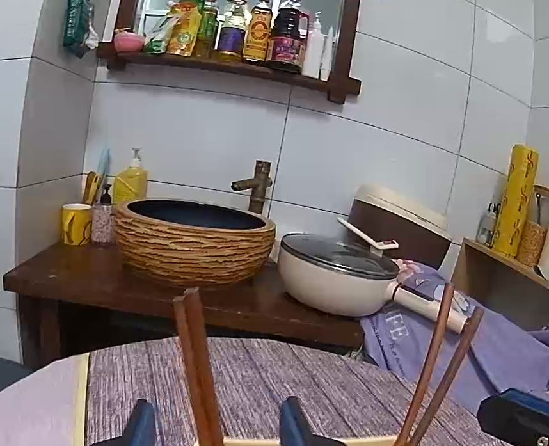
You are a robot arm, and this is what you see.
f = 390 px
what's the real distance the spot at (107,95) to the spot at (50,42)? approx. 14 inches
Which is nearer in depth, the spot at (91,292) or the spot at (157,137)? the spot at (91,292)
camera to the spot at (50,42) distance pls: approx. 29 inches
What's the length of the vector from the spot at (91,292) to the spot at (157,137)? approx. 22 inches
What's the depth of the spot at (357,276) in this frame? approx. 31 inches
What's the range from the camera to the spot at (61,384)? approx. 15 inches
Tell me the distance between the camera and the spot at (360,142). approx. 47 inches
